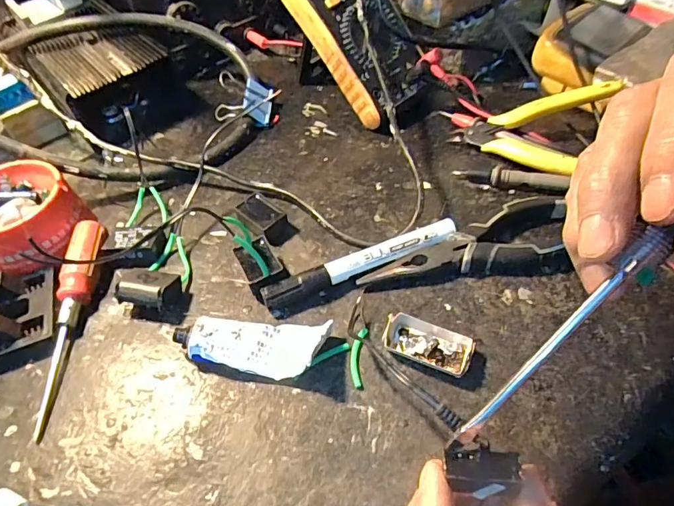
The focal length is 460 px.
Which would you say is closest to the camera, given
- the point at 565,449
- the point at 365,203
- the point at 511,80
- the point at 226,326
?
the point at 565,449

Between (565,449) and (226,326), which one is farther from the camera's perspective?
(226,326)

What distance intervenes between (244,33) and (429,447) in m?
0.482

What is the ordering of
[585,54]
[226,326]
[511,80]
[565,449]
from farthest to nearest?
[511,80]
[585,54]
[226,326]
[565,449]

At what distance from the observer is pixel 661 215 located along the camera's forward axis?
0.149 m

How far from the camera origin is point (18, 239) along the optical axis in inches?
12.18

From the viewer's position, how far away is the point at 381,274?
0.305 meters

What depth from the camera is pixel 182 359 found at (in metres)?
0.273

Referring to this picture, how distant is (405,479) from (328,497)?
4.0 cm

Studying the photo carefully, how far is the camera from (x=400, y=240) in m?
0.315

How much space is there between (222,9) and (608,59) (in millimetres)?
362

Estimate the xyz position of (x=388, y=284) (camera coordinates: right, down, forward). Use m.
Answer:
(0.034, 0.022, 0.307)

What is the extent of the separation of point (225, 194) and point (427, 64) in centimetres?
20.1

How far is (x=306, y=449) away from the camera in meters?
0.237

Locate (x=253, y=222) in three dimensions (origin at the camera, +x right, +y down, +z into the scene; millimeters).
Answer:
(-61, -21, 335)

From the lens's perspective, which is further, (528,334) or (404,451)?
(528,334)

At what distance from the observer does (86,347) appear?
28.5cm

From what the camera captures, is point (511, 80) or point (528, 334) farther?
point (511, 80)

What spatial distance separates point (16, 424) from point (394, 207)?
28.6 centimetres

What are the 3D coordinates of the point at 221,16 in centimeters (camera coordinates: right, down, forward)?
(-12.1, -24.4, 49.6)

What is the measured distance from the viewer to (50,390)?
0.265 metres

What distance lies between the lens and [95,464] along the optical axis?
0.232m

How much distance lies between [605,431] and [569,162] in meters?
0.192
